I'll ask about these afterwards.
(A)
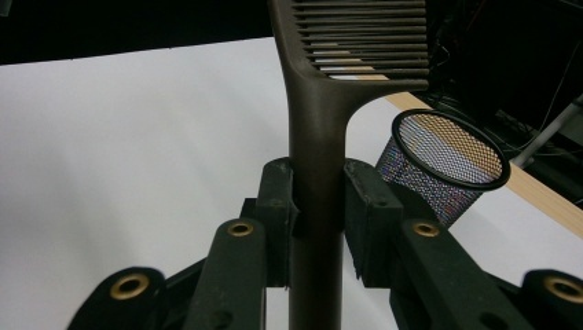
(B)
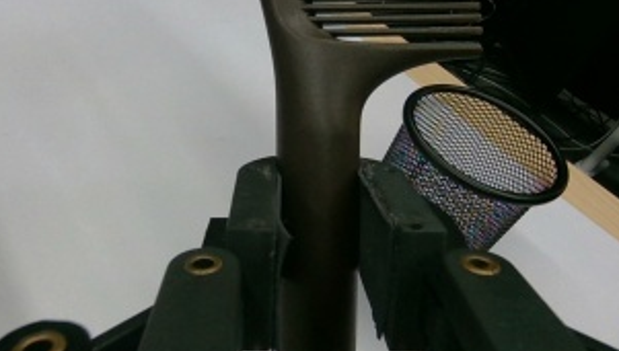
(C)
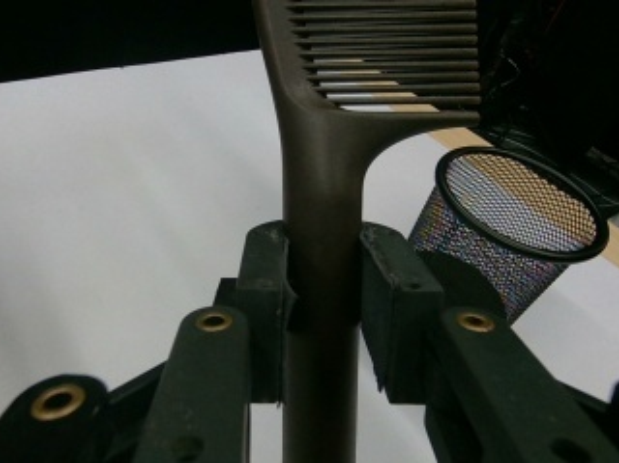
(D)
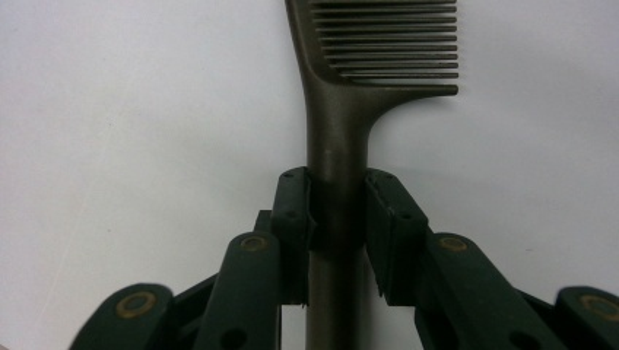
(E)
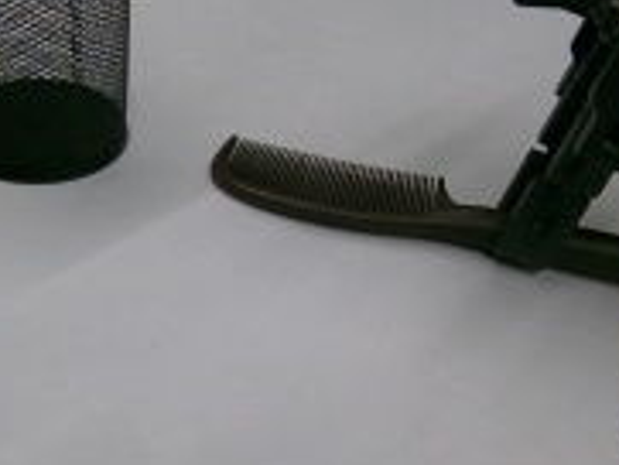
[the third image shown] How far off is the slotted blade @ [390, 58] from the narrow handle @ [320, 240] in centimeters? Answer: 3.7
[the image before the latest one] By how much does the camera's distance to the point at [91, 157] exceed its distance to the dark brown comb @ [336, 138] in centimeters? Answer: 3.9
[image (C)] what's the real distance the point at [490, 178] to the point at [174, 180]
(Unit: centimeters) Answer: 22.8
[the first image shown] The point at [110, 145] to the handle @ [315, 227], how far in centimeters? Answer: 28.2
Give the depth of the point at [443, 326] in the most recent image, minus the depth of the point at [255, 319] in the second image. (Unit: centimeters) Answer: 22.1
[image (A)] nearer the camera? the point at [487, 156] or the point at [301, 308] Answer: point at [301, 308]
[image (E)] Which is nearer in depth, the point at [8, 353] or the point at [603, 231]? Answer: point at [8, 353]
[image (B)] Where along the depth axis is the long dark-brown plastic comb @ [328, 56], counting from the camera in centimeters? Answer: 7.8
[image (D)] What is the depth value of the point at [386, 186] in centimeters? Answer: 8.0
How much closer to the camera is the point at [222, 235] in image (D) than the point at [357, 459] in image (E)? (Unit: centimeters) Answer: 11.5
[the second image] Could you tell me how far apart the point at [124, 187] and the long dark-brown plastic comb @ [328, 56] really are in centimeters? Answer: 23.2
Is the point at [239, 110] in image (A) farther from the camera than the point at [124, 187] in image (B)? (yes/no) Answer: yes
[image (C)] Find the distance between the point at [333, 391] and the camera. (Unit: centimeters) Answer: 8.6
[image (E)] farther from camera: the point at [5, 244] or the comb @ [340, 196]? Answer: comb @ [340, 196]
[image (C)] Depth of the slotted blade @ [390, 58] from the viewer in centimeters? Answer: 7.9
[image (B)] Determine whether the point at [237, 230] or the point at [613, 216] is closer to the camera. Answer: point at [237, 230]
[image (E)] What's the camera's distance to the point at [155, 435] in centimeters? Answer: 22.8
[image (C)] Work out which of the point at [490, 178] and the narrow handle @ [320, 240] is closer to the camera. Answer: narrow handle @ [320, 240]
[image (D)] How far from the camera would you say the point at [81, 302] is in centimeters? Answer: 13.3
